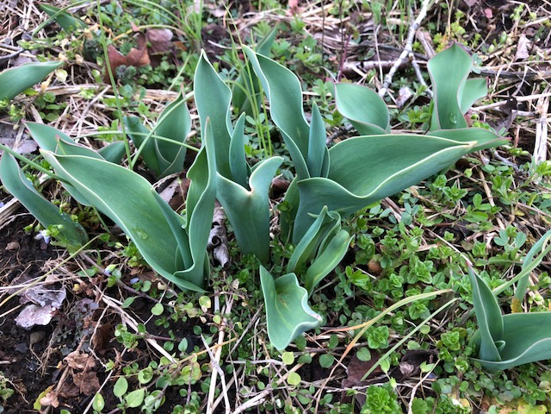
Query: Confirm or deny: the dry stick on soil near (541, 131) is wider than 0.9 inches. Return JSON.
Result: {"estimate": false}
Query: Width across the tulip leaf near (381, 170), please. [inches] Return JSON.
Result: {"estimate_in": 1.6}
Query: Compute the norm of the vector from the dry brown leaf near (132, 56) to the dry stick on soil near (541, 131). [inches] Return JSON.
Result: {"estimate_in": 16.2}
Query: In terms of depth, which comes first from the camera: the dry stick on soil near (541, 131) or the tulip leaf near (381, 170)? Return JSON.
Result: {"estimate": "tulip leaf"}
